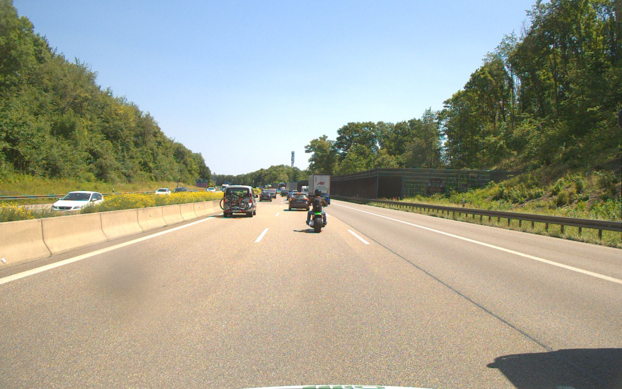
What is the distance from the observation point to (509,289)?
8756mm

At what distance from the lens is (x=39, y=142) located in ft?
213

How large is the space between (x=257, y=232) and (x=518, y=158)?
56.4 m

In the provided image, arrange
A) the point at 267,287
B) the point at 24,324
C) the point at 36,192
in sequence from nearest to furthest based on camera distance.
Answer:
the point at 24,324
the point at 267,287
the point at 36,192

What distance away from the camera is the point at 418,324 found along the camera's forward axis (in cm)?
634

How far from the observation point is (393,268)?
11.0m

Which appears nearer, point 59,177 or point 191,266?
point 191,266

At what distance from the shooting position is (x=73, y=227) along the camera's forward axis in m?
13.4

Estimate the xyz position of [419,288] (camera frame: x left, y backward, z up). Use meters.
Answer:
(-1.71, -8.62, -1.53)

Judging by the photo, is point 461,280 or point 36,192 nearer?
point 461,280

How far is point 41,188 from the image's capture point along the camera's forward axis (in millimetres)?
59874

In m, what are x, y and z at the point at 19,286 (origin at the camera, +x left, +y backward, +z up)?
(4.76, -8.41, -1.46)

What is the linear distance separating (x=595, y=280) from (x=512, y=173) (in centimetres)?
5392

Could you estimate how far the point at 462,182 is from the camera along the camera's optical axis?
64.5 metres

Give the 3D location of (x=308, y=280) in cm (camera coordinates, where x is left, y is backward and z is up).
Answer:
(14, -933, -152)

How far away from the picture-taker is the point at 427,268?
11.1m

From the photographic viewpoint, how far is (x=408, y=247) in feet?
50.6

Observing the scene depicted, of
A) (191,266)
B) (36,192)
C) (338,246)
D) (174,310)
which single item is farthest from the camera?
(36,192)

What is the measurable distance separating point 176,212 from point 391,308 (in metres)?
19.1

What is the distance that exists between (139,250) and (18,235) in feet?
11.2

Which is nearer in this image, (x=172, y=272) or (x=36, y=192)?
(x=172, y=272)

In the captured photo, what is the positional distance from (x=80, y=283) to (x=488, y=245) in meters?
12.0

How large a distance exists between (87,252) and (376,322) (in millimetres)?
9282
